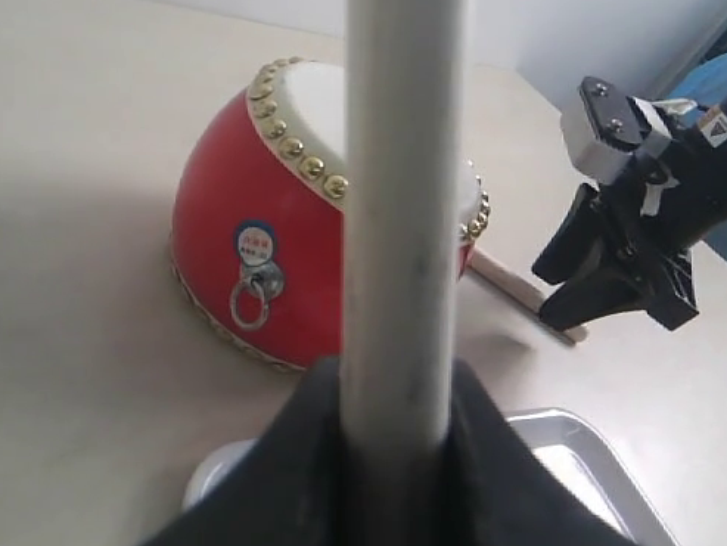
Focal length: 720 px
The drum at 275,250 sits 29 cm from the camera.
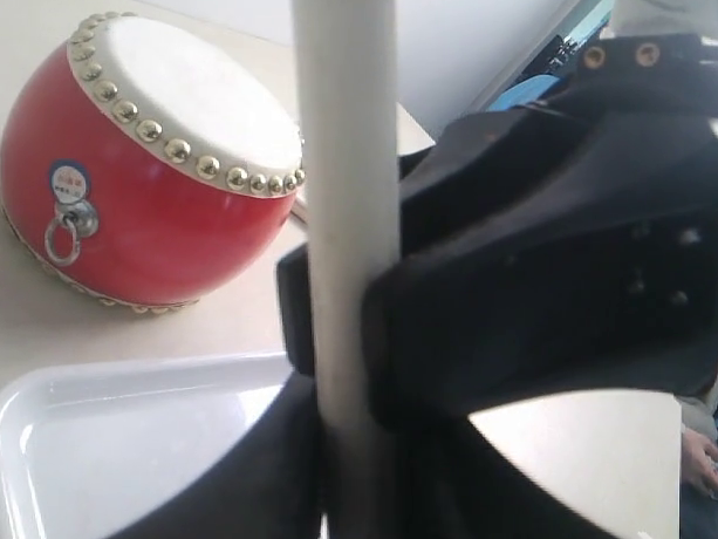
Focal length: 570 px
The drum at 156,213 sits 25 cm from the camera.
